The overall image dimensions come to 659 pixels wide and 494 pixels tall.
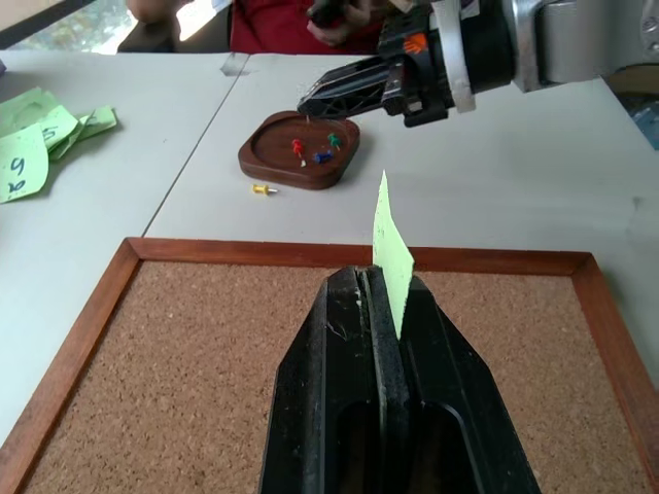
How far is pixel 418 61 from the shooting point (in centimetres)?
21.3

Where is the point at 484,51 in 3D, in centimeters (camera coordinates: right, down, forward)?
(7.9, -10.1, 20.5)

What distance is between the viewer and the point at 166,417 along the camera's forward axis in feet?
0.62

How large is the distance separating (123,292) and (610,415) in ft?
0.86

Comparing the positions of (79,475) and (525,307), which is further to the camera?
(525,307)

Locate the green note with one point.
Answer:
(390, 250)

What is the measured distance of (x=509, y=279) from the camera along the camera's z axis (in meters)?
0.24

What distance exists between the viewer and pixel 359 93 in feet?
0.77

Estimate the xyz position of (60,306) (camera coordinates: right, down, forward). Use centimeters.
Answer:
(-17.2, 3.7, 25.8)

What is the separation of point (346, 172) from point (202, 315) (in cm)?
17.8

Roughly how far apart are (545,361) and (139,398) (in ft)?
0.66

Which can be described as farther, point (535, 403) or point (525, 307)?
point (525, 307)

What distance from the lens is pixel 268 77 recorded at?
492mm

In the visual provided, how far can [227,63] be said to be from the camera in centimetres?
53.6

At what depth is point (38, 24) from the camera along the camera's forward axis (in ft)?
2.25

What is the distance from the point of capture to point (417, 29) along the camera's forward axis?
21.8 cm

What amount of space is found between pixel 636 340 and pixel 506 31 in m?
0.17

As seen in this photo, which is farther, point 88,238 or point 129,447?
point 88,238
